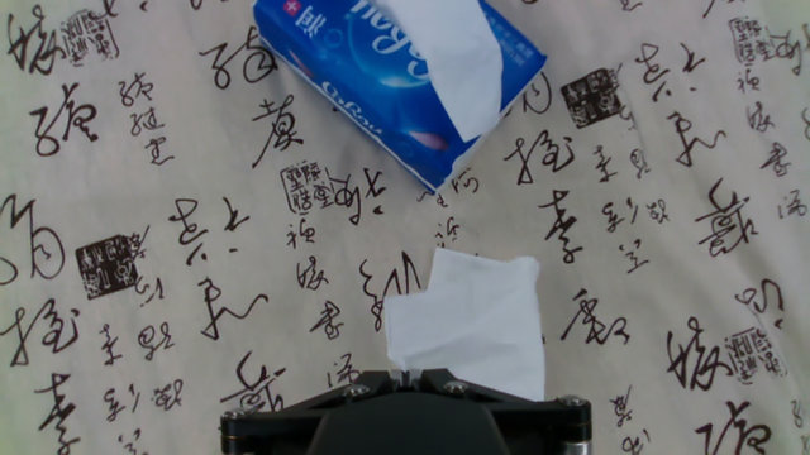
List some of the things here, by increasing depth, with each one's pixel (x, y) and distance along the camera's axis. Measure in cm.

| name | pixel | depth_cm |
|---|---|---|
| white tissue | [461, 52] | 28.2 |
| blue tissue pack | [348, 51] | 29.7 |

